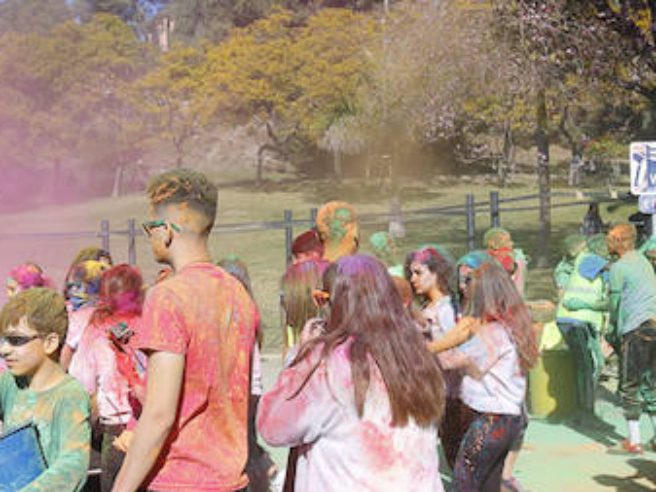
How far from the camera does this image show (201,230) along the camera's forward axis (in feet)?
11.5

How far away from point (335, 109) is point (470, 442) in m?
28.9

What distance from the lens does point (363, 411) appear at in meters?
3.25

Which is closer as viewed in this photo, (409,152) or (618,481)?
(618,481)

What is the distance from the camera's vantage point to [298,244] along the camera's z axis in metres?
7.24

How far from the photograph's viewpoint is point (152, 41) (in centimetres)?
7477

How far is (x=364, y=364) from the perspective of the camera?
10.8 ft

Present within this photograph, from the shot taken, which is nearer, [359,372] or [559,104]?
[359,372]

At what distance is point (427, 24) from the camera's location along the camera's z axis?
25.4 meters

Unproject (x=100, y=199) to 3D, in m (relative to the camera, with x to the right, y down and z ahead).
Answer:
(-10.55, -2.18, 47.14)

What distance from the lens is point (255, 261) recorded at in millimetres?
26627

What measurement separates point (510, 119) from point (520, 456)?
18.4 meters

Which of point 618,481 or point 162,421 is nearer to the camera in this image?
point 162,421

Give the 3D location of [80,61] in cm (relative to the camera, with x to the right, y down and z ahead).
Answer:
(-1217, -912, 5017)

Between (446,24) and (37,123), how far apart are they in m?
27.0

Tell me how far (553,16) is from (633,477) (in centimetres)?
1083

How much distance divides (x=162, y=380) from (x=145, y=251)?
2427 centimetres

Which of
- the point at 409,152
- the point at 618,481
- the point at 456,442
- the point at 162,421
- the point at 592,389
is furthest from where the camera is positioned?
the point at 409,152

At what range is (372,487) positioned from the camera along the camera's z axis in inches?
126

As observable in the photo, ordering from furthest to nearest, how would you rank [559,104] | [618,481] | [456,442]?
[559,104] → [618,481] → [456,442]

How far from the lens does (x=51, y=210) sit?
43108mm

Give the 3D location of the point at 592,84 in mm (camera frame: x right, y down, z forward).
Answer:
(4546, -2817, 19345)

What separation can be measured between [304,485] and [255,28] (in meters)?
36.5
